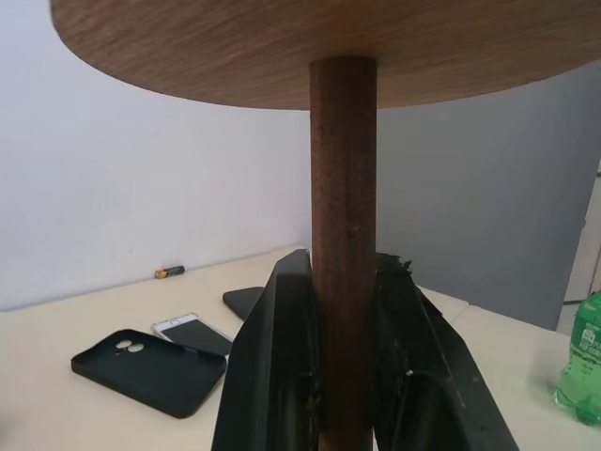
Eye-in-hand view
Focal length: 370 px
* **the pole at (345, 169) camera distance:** 2.7 inches
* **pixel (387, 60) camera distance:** 2.9 inches
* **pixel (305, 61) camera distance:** 2.9 inches
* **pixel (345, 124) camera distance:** 2.8 inches
